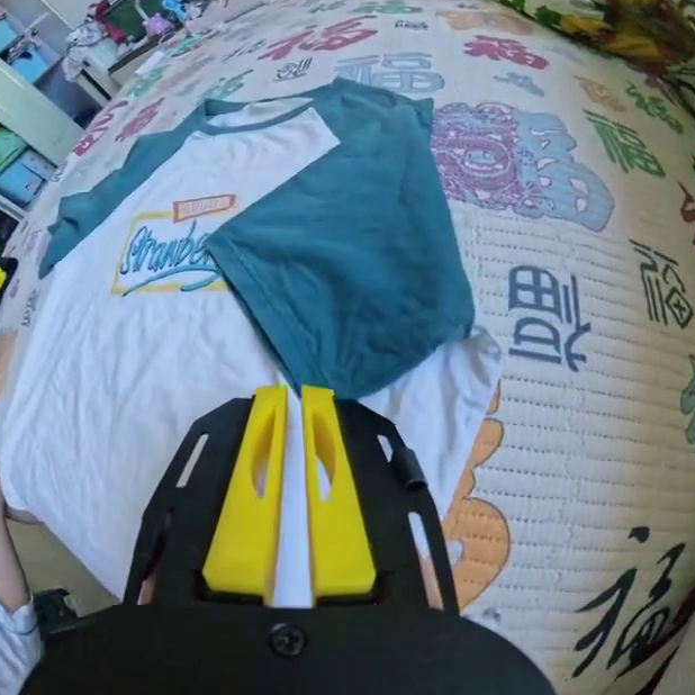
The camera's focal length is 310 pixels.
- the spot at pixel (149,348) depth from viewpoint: 22.8 centimetres.
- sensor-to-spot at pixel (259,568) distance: 5.2 centimetres.
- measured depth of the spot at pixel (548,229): 19.5 centimetres.
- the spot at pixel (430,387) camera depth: 17.5 centimetres.
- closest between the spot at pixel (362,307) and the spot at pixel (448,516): The spot at pixel (448,516).
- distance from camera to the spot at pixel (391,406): 17.5 centimetres.
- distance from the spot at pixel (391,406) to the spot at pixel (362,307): 6.4 centimetres.
